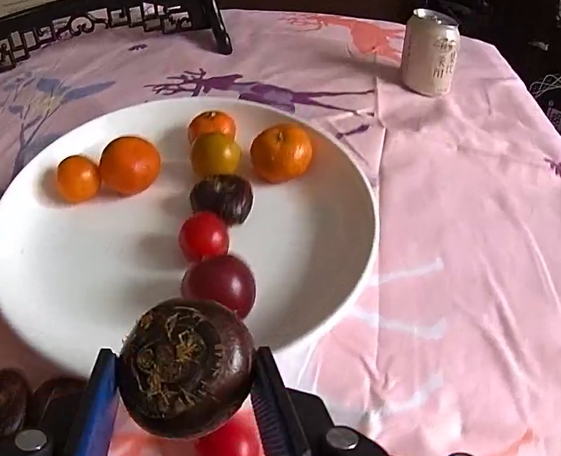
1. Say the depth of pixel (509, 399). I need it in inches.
roughly 8 inches
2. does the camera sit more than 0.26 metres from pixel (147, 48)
yes
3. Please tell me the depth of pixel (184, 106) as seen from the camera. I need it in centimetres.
roughly 34 centimetres
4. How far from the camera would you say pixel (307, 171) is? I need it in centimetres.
roughly 31 centimetres
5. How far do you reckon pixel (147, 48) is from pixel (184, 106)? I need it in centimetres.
roughly 24 centimetres
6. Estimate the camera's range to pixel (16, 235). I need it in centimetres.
roughly 24 centimetres
